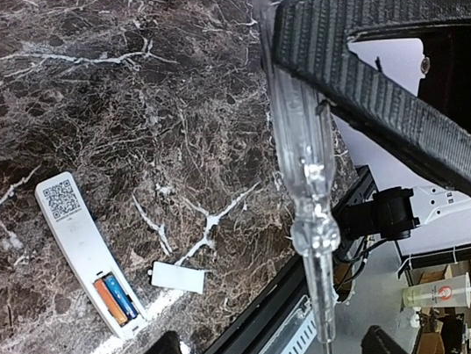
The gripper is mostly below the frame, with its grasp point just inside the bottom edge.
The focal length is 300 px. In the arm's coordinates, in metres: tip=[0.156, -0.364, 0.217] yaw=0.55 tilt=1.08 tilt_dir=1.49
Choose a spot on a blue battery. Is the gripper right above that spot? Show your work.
Blue battery: at (112, 285)
Where the gripper would land: (273, 345)
Offset right in the image: about 0.006 m (measured in the arm's xy plane; from this camera angle, the point appears left of the landing spot)
Offset up in the image: about 0.022 m
Image right, in the arm's axes = (cos(yaw), sin(yaw)) = (cos(0.55), sin(0.55)) = (0.853, 0.523)
Image up, in the arm's axes = (-sin(yaw), cos(yaw)) = (-0.523, 0.853)
Move = offset right * image right + offset up * image up = 0.006 * (0.853, 0.523) + 0.022 * (-0.523, 0.853) = (-0.006, 0.022) m
New position = tip + move = (0.156, -0.364) + (-0.006, 0.022) = (0.150, -0.342) m
Distance to move = sqrt((-0.006)^2 + 0.022^2) = 0.023 m
Lined up (within 0.02 m)? 0.023 >= 0.02, so no
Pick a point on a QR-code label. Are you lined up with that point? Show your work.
QR-code label: at (60, 197)
Where the gripper would land: (273, 345)
Offset right in the image: about -0.050 m
Offset up in the image: about 0.086 m
Image right, in the arm's axes = (cos(yaw), sin(yaw)) = (cos(0.55), sin(0.55)) = (0.853, 0.523)
Image up, in the arm's axes = (-sin(yaw), cos(yaw)) = (-0.523, 0.853)
Move = offset right * image right + offset up * image up = -0.050 * (0.853, 0.523) + 0.086 * (-0.523, 0.853) = (-0.088, 0.047) m
New position = tip + move = (0.156, -0.364) + (-0.088, 0.047) = (0.068, -0.317) m
Distance to move = sqrt((-0.088)^2 + 0.047^2) = 0.100 m
Lined up (within 0.02 m)? 0.100 >= 0.02, so no
